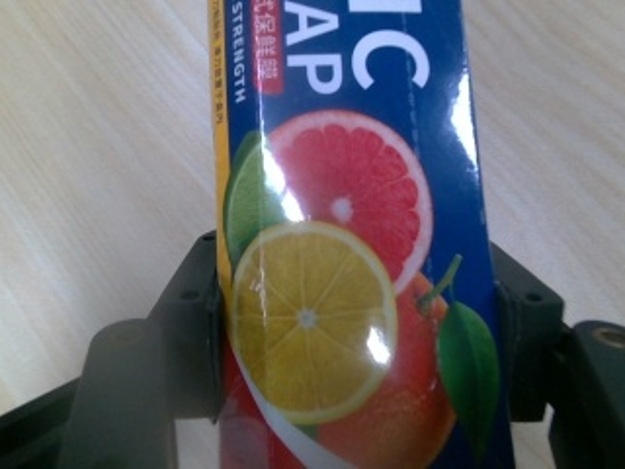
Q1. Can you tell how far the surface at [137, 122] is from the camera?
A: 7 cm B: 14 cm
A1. B

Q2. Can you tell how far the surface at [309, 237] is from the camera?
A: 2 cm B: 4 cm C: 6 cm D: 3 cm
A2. C

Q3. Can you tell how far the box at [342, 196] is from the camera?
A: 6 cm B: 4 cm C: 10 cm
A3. A

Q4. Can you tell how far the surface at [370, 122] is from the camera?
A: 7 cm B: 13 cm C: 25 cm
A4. A

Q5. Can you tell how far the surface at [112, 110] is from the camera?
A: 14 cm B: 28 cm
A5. A

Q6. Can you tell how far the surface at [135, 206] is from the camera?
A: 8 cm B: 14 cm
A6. B

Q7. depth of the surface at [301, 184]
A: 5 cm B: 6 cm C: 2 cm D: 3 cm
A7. B

